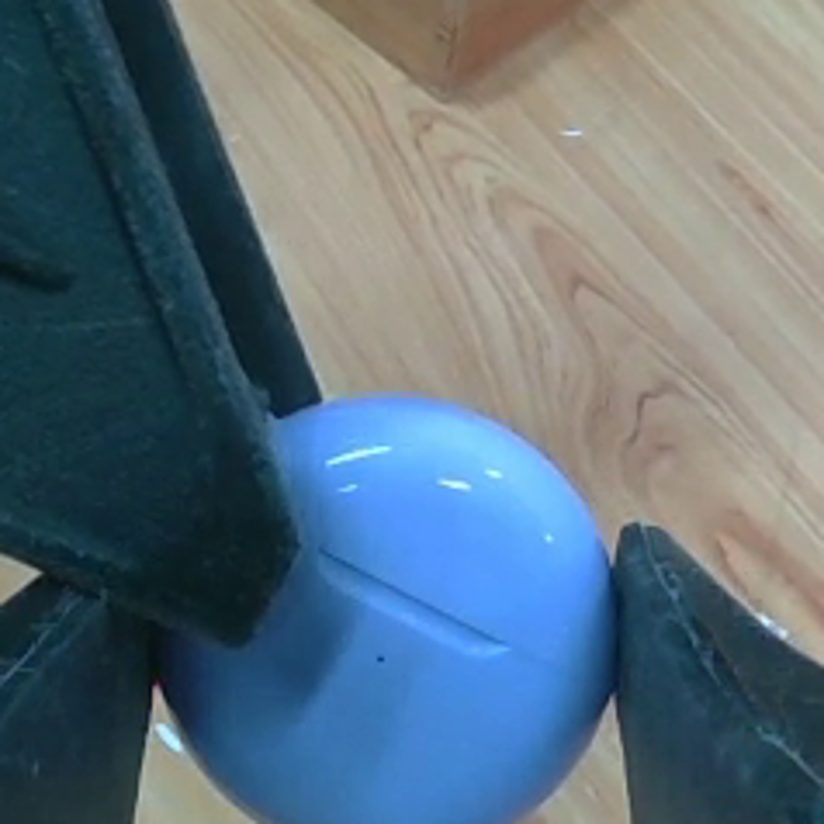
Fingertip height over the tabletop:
178 millimetres
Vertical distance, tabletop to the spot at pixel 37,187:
226 millimetres
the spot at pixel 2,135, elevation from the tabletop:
229 millimetres
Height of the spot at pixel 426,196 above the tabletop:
0 millimetres
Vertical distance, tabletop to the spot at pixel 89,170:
226 millimetres
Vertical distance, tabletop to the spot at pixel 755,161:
0 millimetres
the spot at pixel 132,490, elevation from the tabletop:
208 millimetres
